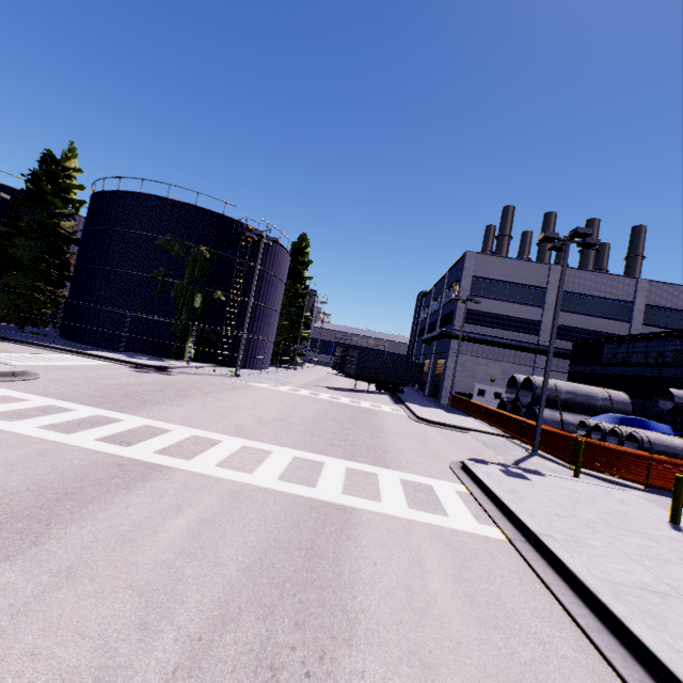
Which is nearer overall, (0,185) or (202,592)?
(202,592)

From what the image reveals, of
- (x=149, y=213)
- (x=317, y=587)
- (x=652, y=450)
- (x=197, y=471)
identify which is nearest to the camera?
(x=317, y=587)

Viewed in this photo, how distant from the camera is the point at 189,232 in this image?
2662cm

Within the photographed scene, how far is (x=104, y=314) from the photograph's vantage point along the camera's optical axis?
2588cm

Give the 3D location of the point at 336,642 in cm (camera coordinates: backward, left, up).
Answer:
(-340, 5, -300)

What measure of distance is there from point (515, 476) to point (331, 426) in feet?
21.8

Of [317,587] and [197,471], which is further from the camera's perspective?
[197,471]

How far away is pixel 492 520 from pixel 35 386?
45.9 ft

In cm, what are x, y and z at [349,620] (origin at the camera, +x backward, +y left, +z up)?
(-372, -9, -304)

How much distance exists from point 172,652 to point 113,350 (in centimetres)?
2758

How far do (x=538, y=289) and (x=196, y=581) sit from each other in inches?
1436

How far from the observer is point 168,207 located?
26234mm

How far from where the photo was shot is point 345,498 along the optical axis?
6.91 metres

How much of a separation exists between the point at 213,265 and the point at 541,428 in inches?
984

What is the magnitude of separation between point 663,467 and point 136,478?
55.1 feet

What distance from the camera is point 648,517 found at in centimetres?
861

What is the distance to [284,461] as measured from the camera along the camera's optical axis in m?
8.46

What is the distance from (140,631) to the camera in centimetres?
313

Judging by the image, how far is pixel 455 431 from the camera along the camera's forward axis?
18281 millimetres

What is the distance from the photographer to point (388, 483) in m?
8.27

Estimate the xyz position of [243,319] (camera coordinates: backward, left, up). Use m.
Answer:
(-29.78, 8.52, 1.91)

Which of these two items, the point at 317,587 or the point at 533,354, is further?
the point at 533,354

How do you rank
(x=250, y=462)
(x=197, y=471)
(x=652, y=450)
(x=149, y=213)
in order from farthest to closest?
(x=149, y=213), (x=652, y=450), (x=250, y=462), (x=197, y=471)
